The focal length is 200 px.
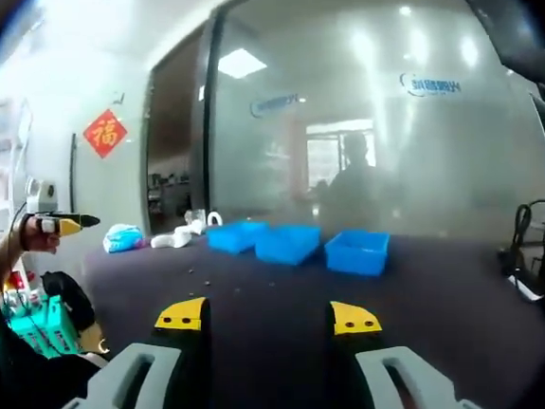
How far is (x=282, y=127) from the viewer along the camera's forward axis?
29.85 inches

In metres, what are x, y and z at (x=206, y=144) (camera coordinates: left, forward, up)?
(0.358, 1.010, 0.324)

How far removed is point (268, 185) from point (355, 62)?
2.011 feet

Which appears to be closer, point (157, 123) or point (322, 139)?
point (322, 139)

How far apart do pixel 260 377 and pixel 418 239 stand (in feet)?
1.846

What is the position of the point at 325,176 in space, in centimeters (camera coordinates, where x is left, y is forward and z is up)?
(-18.8, 69.1, 10.1)

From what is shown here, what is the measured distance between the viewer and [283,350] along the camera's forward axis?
16.7 centimetres

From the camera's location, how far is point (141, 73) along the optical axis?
4.434 ft

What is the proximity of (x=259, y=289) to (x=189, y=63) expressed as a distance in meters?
1.616

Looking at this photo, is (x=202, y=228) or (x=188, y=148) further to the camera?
(x=188, y=148)

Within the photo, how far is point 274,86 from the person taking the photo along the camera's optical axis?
0.754 meters

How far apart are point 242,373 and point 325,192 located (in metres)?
0.638

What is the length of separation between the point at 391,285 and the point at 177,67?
1.870m

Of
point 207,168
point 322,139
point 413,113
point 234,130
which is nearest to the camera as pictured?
point 413,113

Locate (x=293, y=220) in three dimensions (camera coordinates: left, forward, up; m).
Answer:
(-0.083, 0.789, -0.064)

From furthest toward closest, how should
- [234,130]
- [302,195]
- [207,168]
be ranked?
[207,168], [234,130], [302,195]

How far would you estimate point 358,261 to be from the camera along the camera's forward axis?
33.5 cm

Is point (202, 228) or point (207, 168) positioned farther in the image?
point (207, 168)

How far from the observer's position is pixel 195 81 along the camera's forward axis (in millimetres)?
991

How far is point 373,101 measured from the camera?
0.549 metres

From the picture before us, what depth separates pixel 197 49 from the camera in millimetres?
1102

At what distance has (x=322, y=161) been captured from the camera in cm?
68.9

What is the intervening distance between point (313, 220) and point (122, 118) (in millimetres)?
1799
